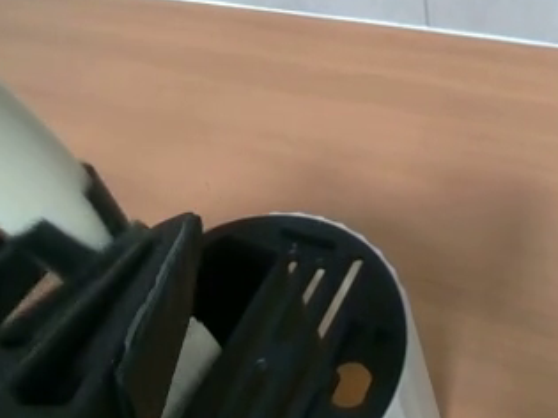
(1) What's the length of the vector from the black dividers at (286, 348) to the spot at pixel (397, 330)?
(A) 3 inches
(B) 2 inches
Solution: B
(2) How much larger is the depth of the spot at pixel (126, 38) than that of the spot at pixel (355, 52)?
(A) 7 inches
(B) 4 inches
Solution: A
(3) Depth reading at the black dividers at (286, 348)?
(A) 5 inches
(B) 11 inches
(C) 1 inch
(D) 3 inches
Solution: B
(4) Is the spot at pixel (59, 367) out past 6 inches from the camera?
(A) Yes
(B) No
Solution: B
